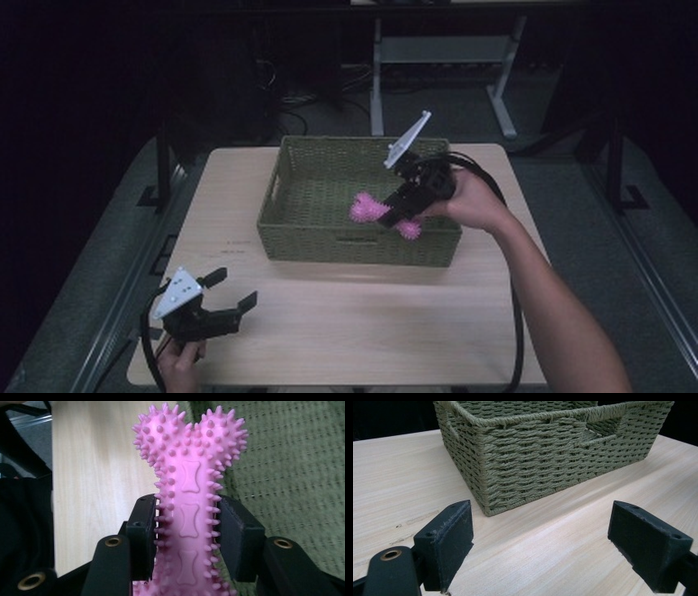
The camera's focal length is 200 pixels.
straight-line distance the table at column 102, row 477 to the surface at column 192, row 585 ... 293 mm.
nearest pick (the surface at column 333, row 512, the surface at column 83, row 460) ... The surface at column 333, row 512.
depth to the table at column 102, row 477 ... 327 mm.
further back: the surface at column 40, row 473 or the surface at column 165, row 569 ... The surface at column 40, row 473.
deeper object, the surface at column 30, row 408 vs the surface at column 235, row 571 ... The surface at column 30, row 408.
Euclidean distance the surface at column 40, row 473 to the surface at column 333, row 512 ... 702 mm.
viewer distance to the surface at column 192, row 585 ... 72 mm.
